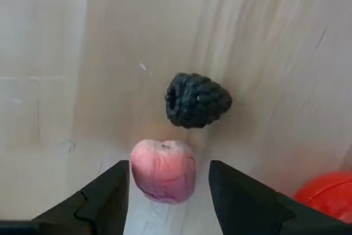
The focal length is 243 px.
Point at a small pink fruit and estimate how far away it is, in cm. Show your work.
Location: (164, 170)
Opposite edges: (163, 142), (163, 202)
Apparent span = 202 − 142 = 60 px
Physical span ≈ 2.7 cm
Depth = focal length × physical span ÷ apparent span = 243 × 2.7 ÷ 60 = 10.9 cm
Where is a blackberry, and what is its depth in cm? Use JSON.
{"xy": [197, 100], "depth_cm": 9.8}
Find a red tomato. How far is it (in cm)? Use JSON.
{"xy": [344, 195], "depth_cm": 10.4}
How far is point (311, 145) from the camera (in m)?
0.118
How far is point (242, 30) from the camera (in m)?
0.103
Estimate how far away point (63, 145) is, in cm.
12.5
